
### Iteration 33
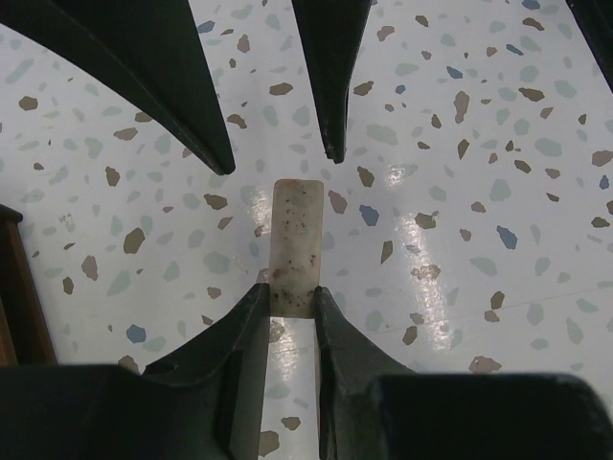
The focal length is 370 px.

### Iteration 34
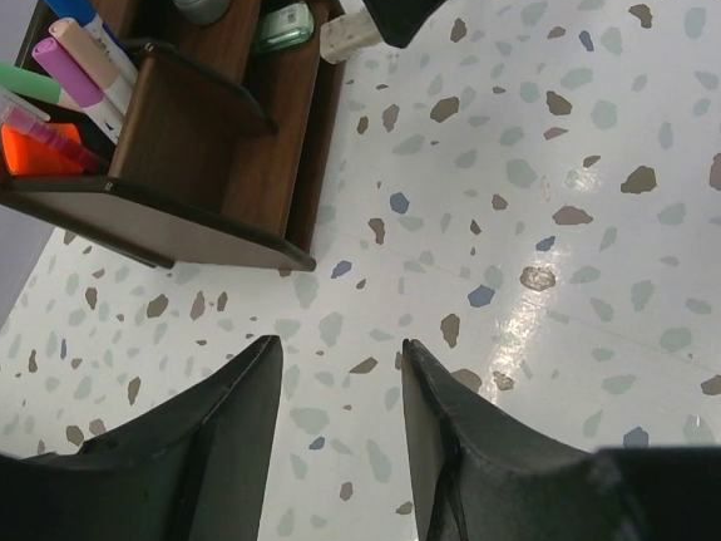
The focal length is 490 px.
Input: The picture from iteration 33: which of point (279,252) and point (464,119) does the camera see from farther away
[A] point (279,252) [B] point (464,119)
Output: [B] point (464,119)
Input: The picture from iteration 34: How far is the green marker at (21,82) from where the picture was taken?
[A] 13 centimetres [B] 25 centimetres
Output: [B] 25 centimetres
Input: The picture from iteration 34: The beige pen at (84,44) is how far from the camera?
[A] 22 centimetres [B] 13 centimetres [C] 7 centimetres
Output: [A] 22 centimetres
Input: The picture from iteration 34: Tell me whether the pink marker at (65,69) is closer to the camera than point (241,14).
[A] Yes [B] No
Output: [A] Yes
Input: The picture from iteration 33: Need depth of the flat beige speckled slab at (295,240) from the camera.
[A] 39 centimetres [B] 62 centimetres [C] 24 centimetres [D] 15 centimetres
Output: [D] 15 centimetres
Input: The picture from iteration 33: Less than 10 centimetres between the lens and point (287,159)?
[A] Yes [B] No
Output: [B] No
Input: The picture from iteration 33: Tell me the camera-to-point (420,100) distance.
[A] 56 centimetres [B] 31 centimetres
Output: [B] 31 centimetres
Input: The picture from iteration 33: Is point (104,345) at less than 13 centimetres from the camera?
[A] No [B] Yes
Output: [A] No
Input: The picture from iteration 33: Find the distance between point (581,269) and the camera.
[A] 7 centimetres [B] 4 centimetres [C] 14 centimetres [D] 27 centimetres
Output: [D] 27 centimetres
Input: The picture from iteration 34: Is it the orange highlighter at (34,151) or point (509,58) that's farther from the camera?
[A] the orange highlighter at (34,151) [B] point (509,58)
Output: [B] point (509,58)
